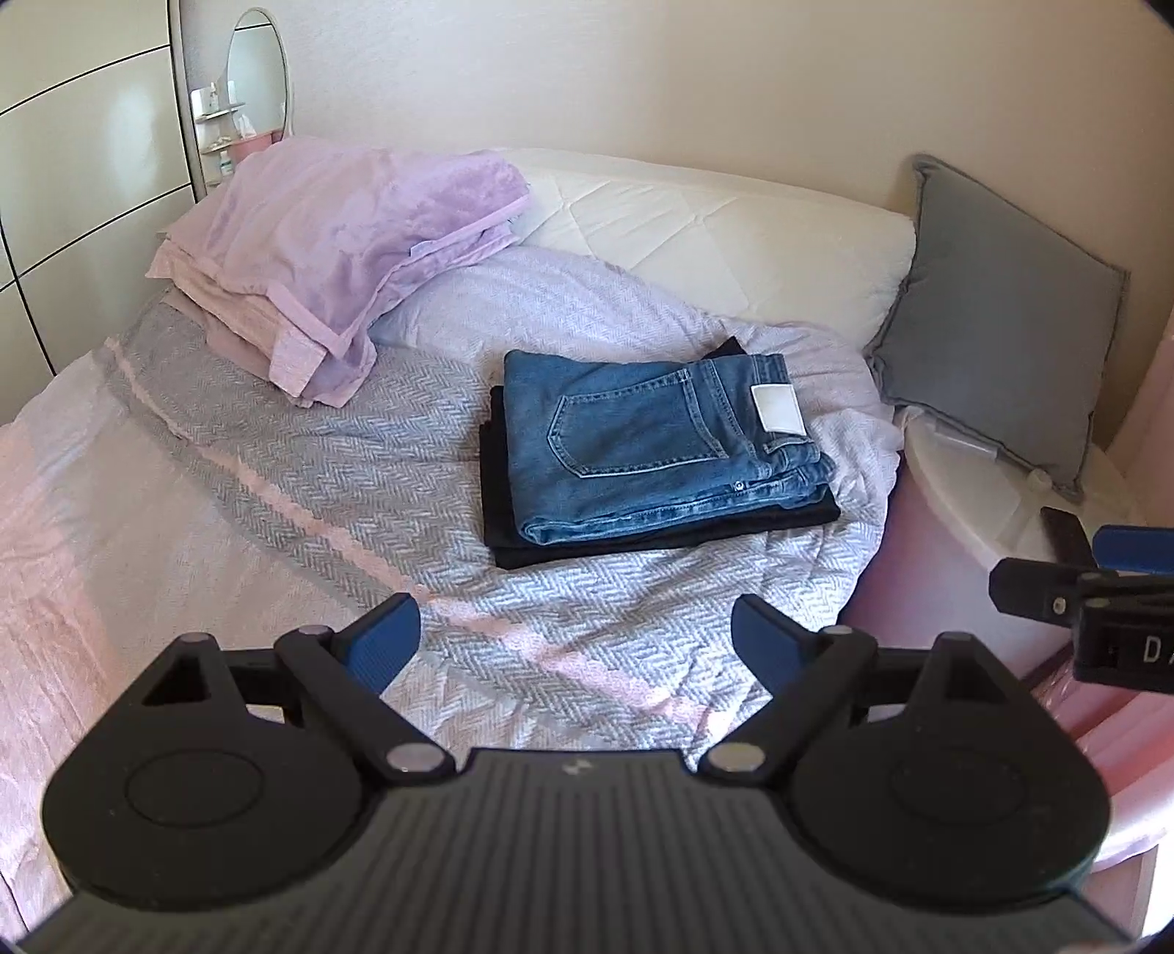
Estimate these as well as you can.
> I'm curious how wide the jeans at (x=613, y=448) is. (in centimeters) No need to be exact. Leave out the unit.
26
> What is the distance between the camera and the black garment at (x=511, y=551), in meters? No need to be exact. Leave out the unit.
0.52
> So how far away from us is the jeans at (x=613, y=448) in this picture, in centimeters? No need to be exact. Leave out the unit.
55
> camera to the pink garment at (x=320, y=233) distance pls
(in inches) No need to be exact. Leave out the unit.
25
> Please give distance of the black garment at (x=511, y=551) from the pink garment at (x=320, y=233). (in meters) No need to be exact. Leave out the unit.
0.53
